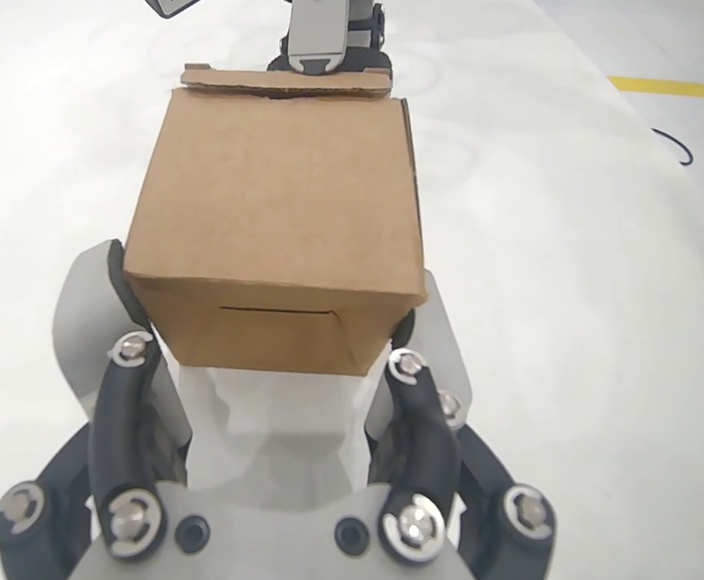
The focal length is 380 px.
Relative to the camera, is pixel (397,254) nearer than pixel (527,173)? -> yes
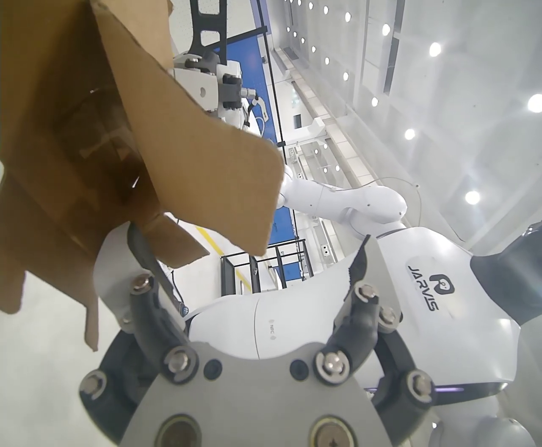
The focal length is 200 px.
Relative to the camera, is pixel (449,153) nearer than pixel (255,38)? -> no
